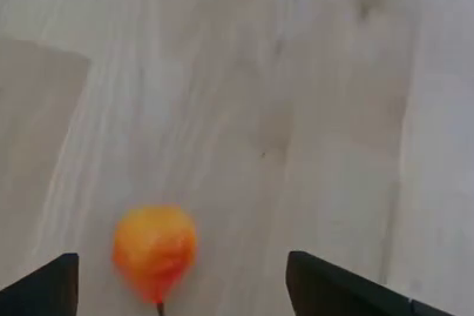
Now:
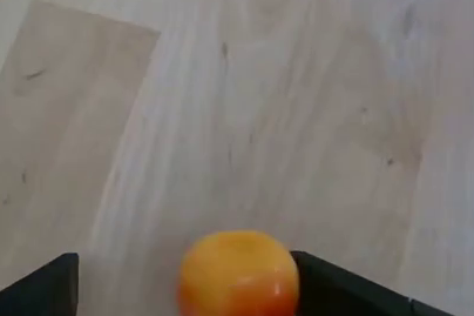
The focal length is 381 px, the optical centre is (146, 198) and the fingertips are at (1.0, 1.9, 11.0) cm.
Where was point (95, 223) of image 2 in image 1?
[43, 211]
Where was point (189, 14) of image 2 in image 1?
[114, 45]
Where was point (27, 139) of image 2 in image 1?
out of view
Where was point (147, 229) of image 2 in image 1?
[84, 211]
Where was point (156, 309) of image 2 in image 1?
[92, 270]
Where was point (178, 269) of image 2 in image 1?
[109, 239]
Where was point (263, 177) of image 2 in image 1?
[172, 168]
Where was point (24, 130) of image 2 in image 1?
out of view
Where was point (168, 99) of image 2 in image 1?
[99, 111]
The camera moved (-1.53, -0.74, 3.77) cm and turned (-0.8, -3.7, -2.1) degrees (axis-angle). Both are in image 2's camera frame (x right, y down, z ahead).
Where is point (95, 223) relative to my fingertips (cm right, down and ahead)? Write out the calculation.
Match in image 1: (43, 211)
Lens distortion: small
Without the rotation = (43, 211) rotated by (0.8, 3.7, 2.1) degrees = (69, 202)
Shift in x = 69 - 95 = -26 px
Pixels from centre = 69 - 146 = -77 px
Depth = (focal length · move right - pixels from centre · move ahead) / shift = (381 · (-1.53) - (-77) · 3.77) / (-26) = (-582.93 - (-290.29)) / (-26) = -292.64 / (-26) = 11.3 cm
Right of the camera = (x - centre x) · depth / focal length = (95 - 146) · 11.3 / 381 = -1.5 cm
Down from the camera = (y - centre y) · depth / focal length = (223 - 198) · 11.3 / 381 = 0.7 cm
Offset = (right, down, depth) - fingertips = (-1.5, 0.7, 11.3) - (1.0, 1.9, 11.0) = (-2.5, -1.2, 0.3) cm
Is that point where the fingertips would close? maybe
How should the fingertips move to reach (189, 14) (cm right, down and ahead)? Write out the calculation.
Match in image 1: (114, 45)
Lens distortion: small
Without the rotation = (114, 45) rotated by (0.8, 3.7, 2.1) degrees = (144, 39)
Shift in x = 144 - 189 = -45 px
Pixels from centre = 144 - 146 = -2 px
Depth = (focal length · move right - pixels from centre · move ahead) / shift = (381 · (-1.53) - (-2) · 3.77) / (-45) = (-582.93 - (-7.54)) / (-45) = -575.39 / (-45) = 12.8 cm
Right of the camera = (x - centre x) · depth / focal length = (189 - 146) · 12.8 / 381 = 1.4 cm
Down from the camera = (y - centre y) · depth / focal length = (14 - 198) · 12.8 / 381 = -6.2 cm
Offset = (right, down, depth) - fingertips = (1.4, -6.2, 12.8) - (1.0, 1.9, 11.0) = (0.4, -8.1, 1.8) cm
Is that point where the fingertips would close? no
